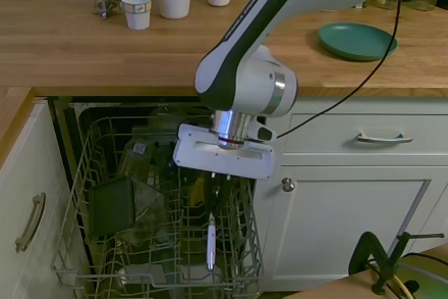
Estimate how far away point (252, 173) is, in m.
0.798
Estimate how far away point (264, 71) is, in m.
0.651
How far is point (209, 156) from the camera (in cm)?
77.8
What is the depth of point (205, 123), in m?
0.780
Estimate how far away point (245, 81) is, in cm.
62.9
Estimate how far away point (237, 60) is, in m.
0.606
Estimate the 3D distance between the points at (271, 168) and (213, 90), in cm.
25.6
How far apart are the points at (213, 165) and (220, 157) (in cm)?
2.1
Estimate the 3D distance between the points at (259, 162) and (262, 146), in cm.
3.6
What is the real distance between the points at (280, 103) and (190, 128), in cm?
18.4
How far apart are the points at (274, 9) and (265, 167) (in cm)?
34.3
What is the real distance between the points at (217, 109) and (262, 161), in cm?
20.1
